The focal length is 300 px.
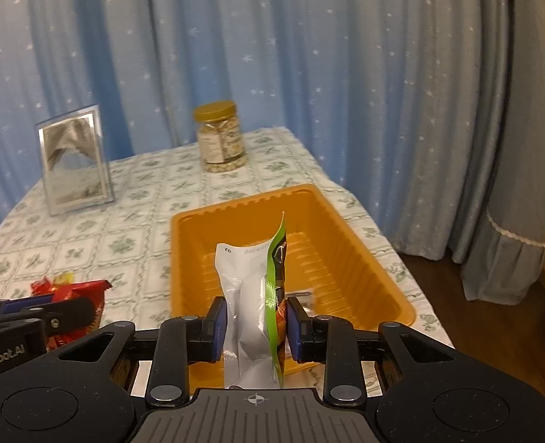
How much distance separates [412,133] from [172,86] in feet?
2.908

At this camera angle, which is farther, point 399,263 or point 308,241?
point 308,241

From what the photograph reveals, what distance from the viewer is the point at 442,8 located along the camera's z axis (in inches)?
31.10

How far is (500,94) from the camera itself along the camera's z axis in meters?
0.856

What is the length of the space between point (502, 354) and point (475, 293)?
0.320 metres

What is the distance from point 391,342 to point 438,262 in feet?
5.065

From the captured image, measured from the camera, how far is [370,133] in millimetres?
946

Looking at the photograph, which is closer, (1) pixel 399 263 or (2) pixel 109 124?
(1) pixel 399 263

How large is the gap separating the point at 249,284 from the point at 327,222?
0.869ft

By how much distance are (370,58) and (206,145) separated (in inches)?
22.63

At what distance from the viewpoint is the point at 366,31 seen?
761 millimetres

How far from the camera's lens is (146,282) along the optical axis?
0.404 m

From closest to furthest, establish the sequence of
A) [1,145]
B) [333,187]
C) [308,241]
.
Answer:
[308,241] < [333,187] < [1,145]

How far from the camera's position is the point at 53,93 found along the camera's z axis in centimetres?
70.3

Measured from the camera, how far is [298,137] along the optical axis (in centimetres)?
99.9

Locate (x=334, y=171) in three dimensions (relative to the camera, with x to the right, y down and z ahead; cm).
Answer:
(22.8, -18.3, 110.8)

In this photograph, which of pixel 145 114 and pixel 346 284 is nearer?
pixel 346 284

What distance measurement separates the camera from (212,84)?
847mm

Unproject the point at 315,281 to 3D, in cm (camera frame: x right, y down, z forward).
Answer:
(5.6, 7.6, 38.5)

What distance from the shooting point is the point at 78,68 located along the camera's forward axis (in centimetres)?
69.0

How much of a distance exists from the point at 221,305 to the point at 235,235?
326mm

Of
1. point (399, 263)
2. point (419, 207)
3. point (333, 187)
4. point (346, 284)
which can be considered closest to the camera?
point (346, 284)

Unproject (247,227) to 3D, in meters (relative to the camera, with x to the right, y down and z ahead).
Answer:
(-0.036, 0.008, 0.444)
